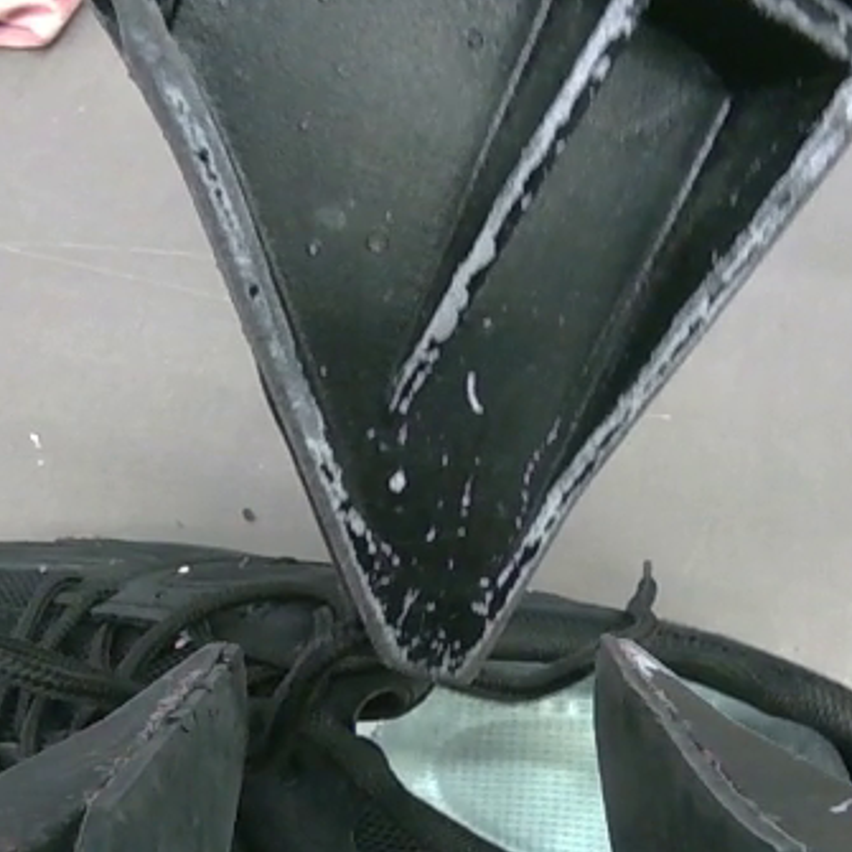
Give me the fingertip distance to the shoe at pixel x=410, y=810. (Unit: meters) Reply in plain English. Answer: From the end effector fingertips to the shoe at pixel x=410, y=810 it is 0.041 m.
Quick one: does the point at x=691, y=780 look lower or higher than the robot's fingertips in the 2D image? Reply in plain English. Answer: The point at x=691, y=780 is lower in the 2D image.
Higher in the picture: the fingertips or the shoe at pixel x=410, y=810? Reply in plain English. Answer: The fingertips are higher in the picture.
